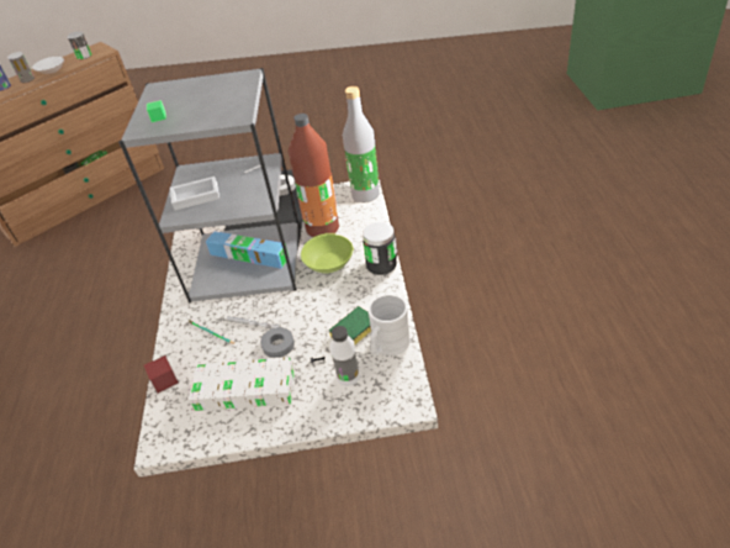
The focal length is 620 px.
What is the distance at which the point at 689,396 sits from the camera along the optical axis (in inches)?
80.26

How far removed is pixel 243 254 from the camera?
147.1 cm

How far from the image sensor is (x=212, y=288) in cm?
143.0

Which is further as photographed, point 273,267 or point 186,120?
point 273,267

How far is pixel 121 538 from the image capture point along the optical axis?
188.5cm

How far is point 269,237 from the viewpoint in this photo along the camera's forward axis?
5.069ft

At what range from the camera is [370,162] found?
5.105ft

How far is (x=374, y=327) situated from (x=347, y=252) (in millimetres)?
308

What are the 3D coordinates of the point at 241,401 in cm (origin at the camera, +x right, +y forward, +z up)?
(-23.7, 117.6, -24.3)

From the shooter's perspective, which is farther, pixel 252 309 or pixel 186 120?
pixel 252 309

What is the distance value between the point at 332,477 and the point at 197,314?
83.9cm

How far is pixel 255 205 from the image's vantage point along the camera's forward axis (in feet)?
4.257

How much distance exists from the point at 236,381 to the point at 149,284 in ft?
5.627

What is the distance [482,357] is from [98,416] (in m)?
1.413

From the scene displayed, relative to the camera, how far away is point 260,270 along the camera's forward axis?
57.33 inches

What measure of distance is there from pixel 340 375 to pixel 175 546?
105.2cm

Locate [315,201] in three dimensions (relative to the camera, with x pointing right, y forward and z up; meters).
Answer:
(-0.119, 1.467, 0.171)

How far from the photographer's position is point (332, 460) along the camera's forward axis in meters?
2.005

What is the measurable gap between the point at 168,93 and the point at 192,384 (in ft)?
1.938

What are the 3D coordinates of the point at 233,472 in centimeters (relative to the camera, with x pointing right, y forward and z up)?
(-43.0, 201.3, -64.6)
